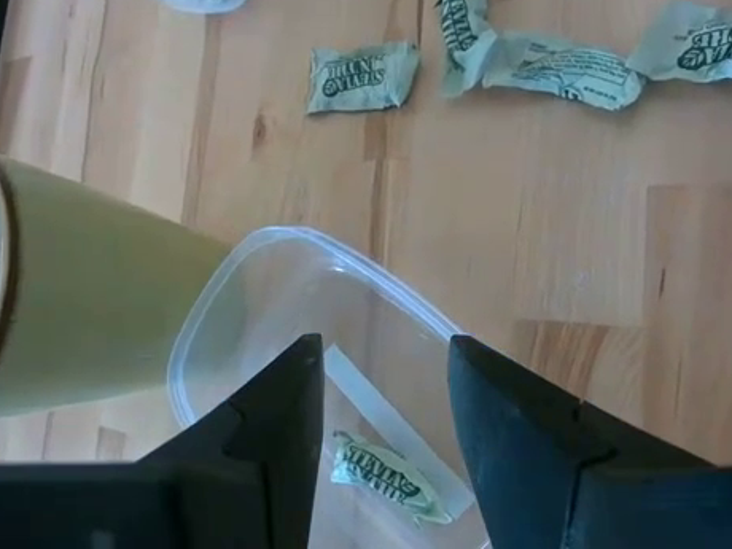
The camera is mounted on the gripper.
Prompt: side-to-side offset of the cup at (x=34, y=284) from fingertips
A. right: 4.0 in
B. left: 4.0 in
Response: B

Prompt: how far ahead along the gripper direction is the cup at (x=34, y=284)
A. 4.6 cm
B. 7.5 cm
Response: A

